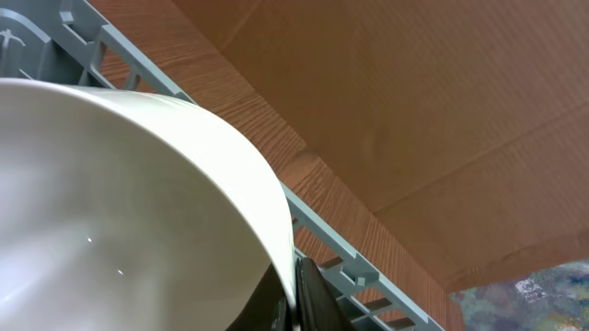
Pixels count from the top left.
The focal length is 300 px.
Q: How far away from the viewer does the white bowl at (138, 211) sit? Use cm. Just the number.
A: 12.8
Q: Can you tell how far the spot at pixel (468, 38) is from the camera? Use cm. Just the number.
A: 36.3
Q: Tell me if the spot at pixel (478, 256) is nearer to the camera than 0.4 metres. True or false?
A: False
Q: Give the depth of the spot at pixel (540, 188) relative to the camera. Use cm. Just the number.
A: 41.0
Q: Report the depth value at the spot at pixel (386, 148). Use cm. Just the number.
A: 46.0
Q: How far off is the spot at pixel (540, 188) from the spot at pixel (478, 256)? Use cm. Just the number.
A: 14.7
